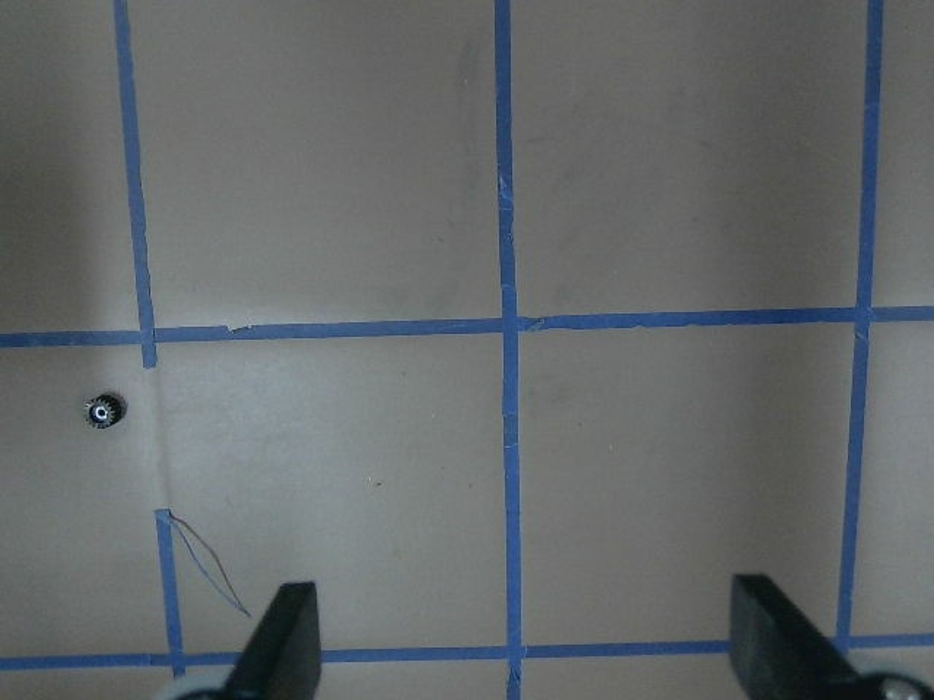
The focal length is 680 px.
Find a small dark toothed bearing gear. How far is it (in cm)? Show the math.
Location: (105, 409)
Edges: (86, 420), (121, 402)
Apparent size = √((121 - 86)² + (420 - 402)²) = 39 px
True size ≈ 2.6 cm
Distance from the camera = focal length × true size / apparent size = 680 × 2.6 / 39 = 45.3 cm
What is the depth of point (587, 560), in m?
0.48
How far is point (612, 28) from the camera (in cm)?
42.7
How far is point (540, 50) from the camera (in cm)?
42.9
